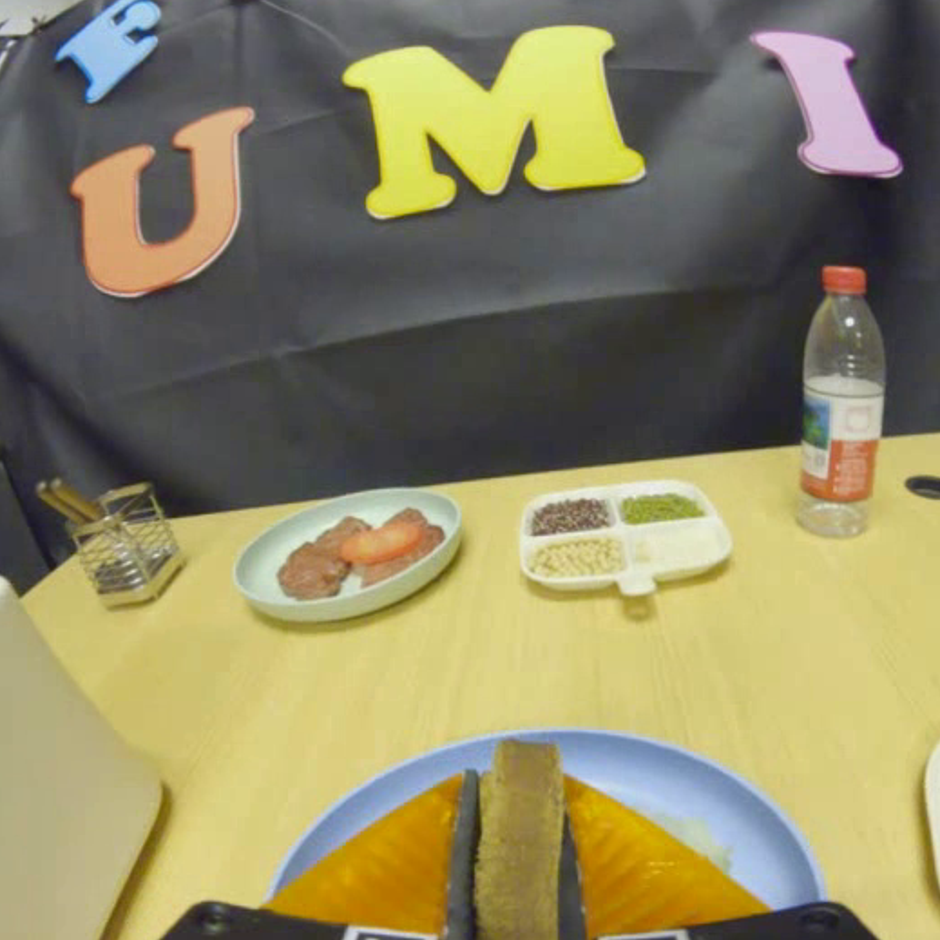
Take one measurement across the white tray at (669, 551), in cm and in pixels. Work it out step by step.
Physical size ≈ 16.3 cm
Edges: (520, 551), (727, 528)
Size in the image = √((727 − 520)² + (551 − 528)²) = 208 px
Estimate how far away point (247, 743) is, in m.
0.286
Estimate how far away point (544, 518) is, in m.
0.496
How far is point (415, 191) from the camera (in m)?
0.595
